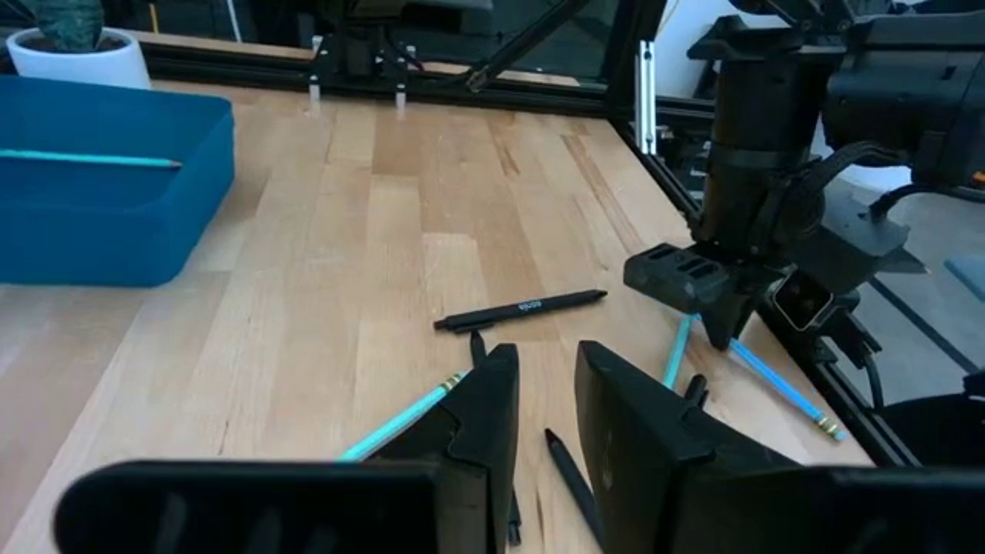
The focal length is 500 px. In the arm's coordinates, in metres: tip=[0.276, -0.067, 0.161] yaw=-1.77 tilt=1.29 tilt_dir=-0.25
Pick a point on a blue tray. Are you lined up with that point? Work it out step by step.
Blue tray: at (154, 231)
Spot straight below the gripper: below the picture
Gap right in the picture ≈ -0.211 m
Gap up in the picture ≈ 0.193 m
Picture right, in the arm's axes = (cos(yaw), sin(yaw)) = (cos(-1.77), sin(-1.77)) = (-0.198, -0.980)
Picture up, in the arm's axes = (-sin(yaw), cos(yaw)) = (0.980, -0.198)
Move = gap right × picture right + gap up × picture up = -0.211 × (-0.198, -0.980) + 0.193 × (0.980, -0.198) = (0.231, 0.169) m
New position = tip + move = (0.276, -0.067) + (0.231, 0.169) = (0.507, 0.102) m
Distance to move = √(0.231² + 0.169²) = 0.286 m
Lined up (within 0.02 m)? 0.286 ≥ 0.02, so no
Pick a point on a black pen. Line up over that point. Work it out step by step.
Black pen: at (524, 313)
Spot straight below the gripper: below the picture
Gap right in the picture ≈ 0.036 m
Gap up in the picture ≈ 0.207 m
Picture right, in the arm's axes = (cos(yaw), sin(yaw)) = (cos(-1.77), sin(-1.77)) = (-0.198, -0.980)
Picture up, in the arm's axes = (-sin(yaw), cos(yaw)) = (0.980, -0.198)
Move = gap right × picture right + gap up × picture up = 0.036 × (-0.198, -0.980) + 0.207 × (0.980, -0.198) = (0.196, -0.076) m
New position = tip + move = (0.276, -0.067) + (0.196, -0.076) = (0.472, -0.143) m
Distance to move = √(0.196² + (-0.076)²) = 0.210 m
Lined up before moving (within 0.02 m)? 0.210 ≥ 0.02, so no
